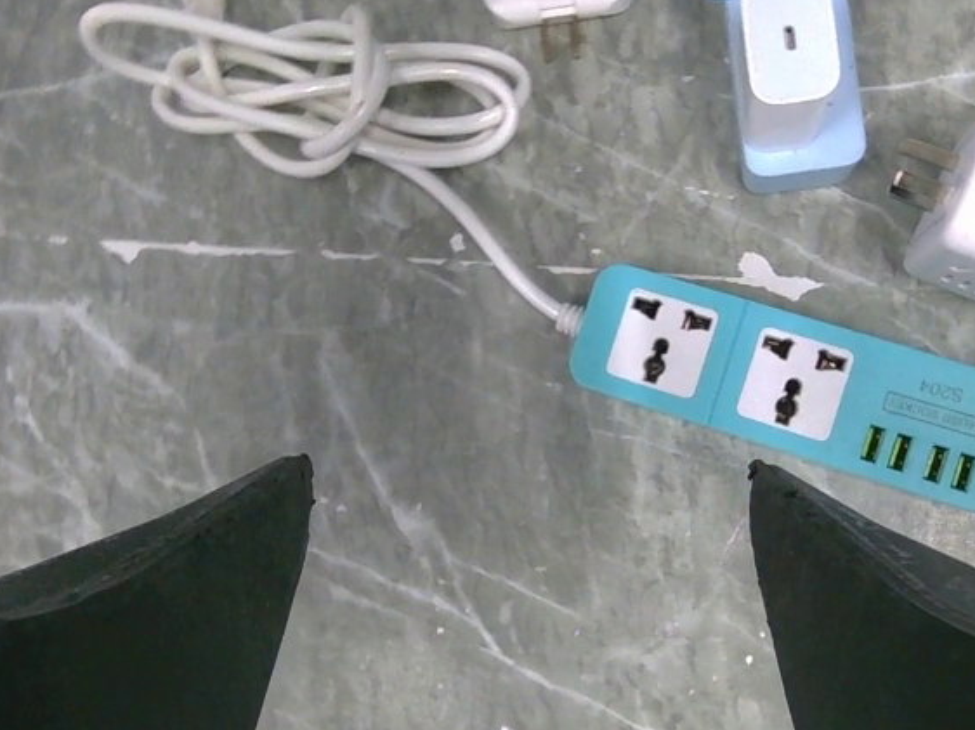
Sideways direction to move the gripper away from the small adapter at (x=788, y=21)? Left.
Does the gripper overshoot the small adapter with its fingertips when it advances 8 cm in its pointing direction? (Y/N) N.
